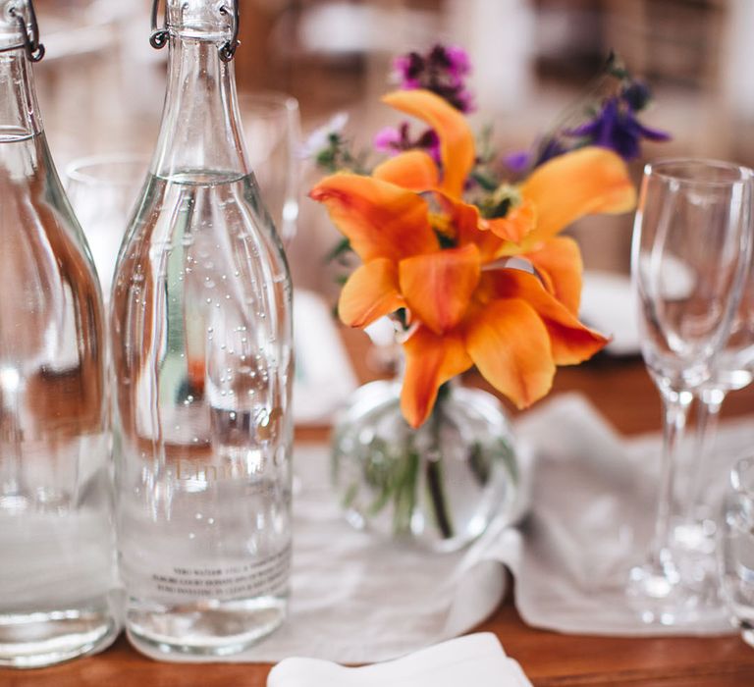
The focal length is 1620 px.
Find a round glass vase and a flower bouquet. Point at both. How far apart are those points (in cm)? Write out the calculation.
Round glass vase: at (425, 465), depth ≈ 95.0 cm
Flower bouquet: at (466, 290), depth ≈ 79.5 cm
Difference across the image ≈ 9.9 cm
Depth difference = 95.0 - 79.5 = 15.5 cm
Straight-line distance = √(difference across the image² + depth difference²) = √(9.9² + 15.5²) = 18.4 cm
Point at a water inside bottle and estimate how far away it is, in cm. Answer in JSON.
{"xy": [203, 414], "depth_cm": 80.7}
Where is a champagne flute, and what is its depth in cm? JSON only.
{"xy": [274, 154], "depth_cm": 98.3}
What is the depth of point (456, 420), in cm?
96.2
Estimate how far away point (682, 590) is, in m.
0.915
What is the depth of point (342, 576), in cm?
92.4
